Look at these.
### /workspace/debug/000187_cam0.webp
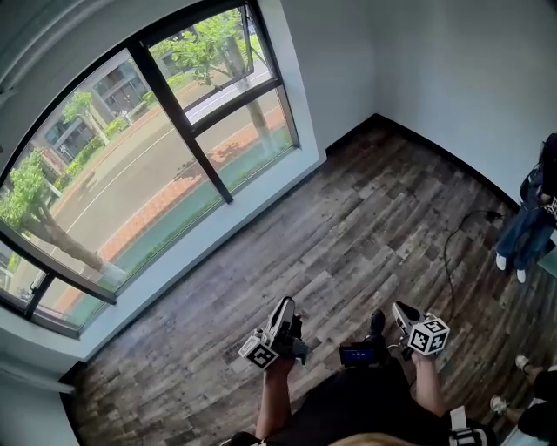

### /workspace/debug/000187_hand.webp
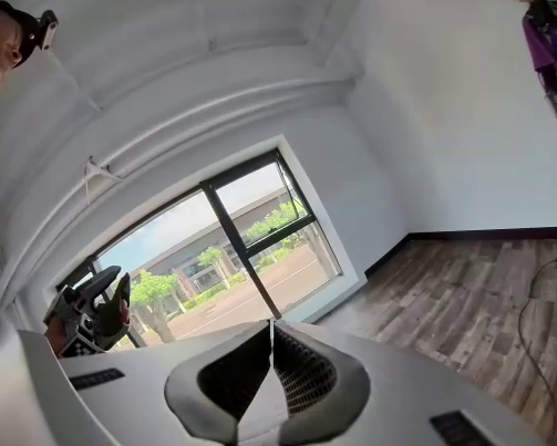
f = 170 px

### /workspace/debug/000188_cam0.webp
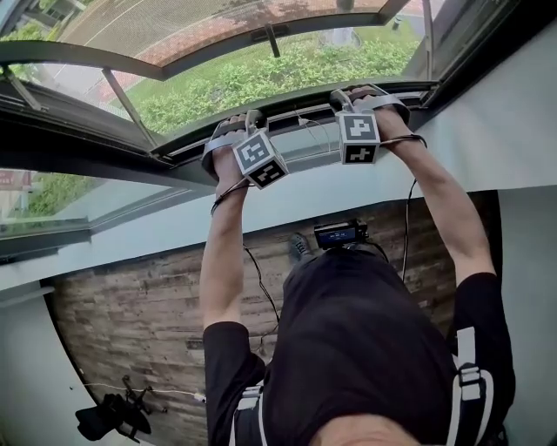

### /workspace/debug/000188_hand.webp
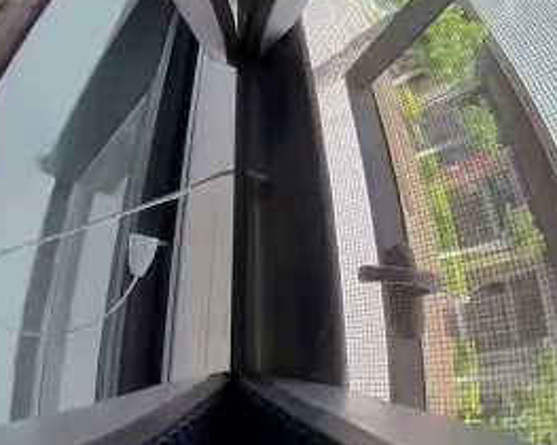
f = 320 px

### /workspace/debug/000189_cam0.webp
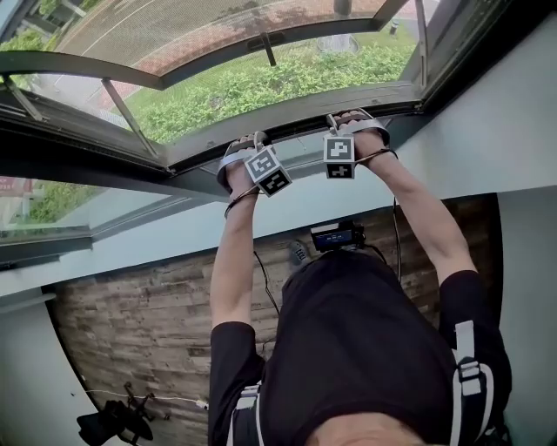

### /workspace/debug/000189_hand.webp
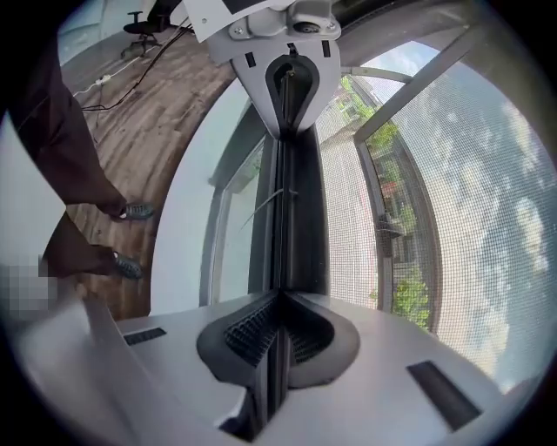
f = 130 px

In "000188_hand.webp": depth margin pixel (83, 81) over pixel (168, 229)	80 cm
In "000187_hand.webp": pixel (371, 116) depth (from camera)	160 cm
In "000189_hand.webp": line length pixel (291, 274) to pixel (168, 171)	112 cm
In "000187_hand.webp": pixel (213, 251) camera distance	163 cm
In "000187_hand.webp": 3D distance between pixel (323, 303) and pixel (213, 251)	123 cm
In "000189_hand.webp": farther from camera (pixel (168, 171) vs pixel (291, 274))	Pixel (168, 171)
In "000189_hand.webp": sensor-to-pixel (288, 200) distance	13 cm
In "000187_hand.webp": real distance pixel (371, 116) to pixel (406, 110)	44 cm
